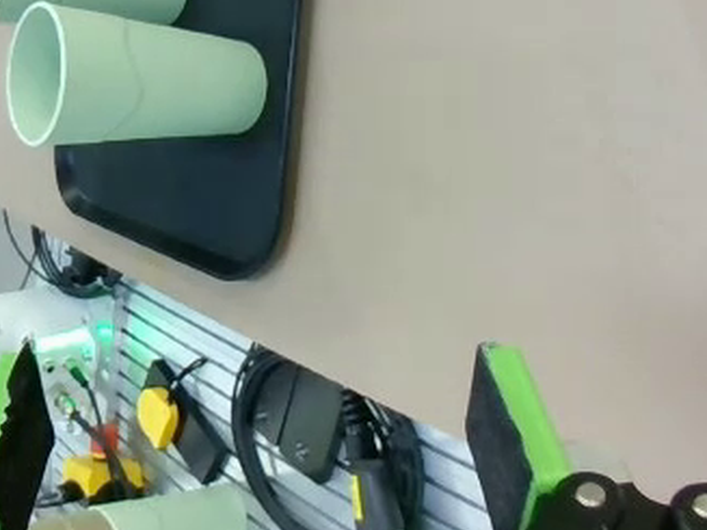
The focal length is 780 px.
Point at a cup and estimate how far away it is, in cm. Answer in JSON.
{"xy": [94, 76], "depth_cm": 44.1}
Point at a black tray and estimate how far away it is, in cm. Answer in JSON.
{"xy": [199, 200], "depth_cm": 59.9}
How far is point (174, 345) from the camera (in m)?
0.888
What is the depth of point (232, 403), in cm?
77.2
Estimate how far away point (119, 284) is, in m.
0.979
